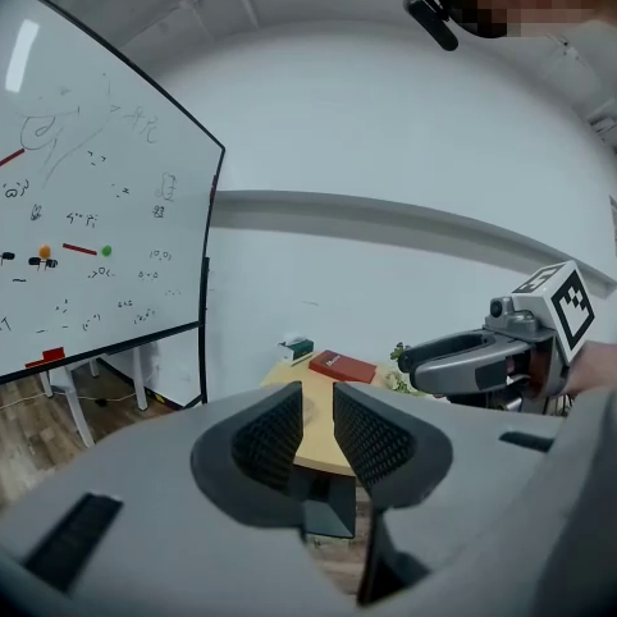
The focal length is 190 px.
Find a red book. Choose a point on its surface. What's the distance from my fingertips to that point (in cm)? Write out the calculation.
Where the fingertips would meet: pixel (326, 380), depth ≈ 11.0 cm
Red book: pixel (346, 369), depth ≈ 72.8 cm
Forward = object depth - fingertip depth = 72.8 - 11.0 = 61.8 cm
Right of the fingertips ≈ 12.2 cm
Down from the fingertips ≈ 25.5 cm
Distance = sqrt(forward^2 + right^2 + down^2) = sqrt(61.8^2 + 12.2^2 + 25.5^2) = 68.0 cm
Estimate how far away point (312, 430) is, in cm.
43.2
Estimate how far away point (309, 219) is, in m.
0.92
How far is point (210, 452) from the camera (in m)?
0.05
